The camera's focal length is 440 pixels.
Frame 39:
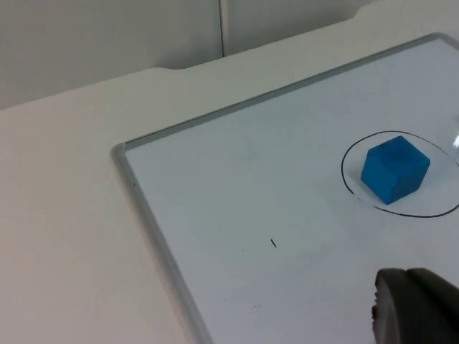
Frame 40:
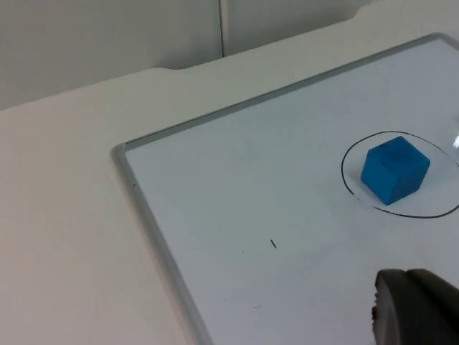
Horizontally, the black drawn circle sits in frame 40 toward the right.
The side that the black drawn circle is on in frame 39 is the right.
